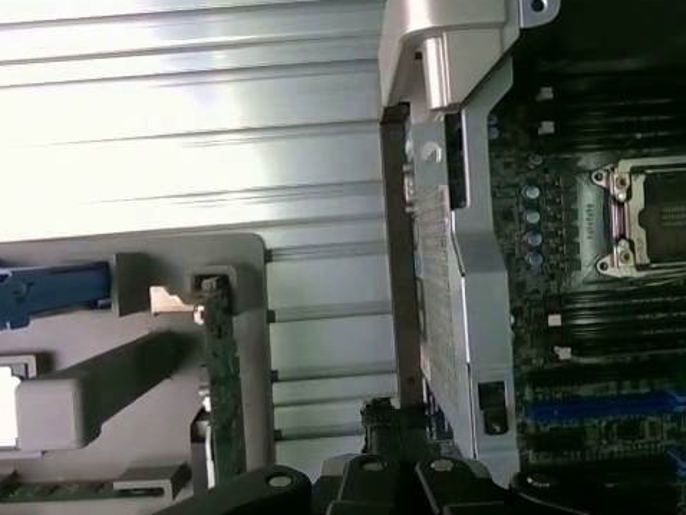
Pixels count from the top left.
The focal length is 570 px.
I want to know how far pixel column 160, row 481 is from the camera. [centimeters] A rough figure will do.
Around 35 cm

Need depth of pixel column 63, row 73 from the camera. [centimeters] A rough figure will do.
Around 37 cm

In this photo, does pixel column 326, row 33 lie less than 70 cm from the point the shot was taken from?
Yes

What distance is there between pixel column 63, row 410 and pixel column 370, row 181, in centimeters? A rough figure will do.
Around 22 cm

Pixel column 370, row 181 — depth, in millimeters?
Around 364 mm

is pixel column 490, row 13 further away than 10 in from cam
No

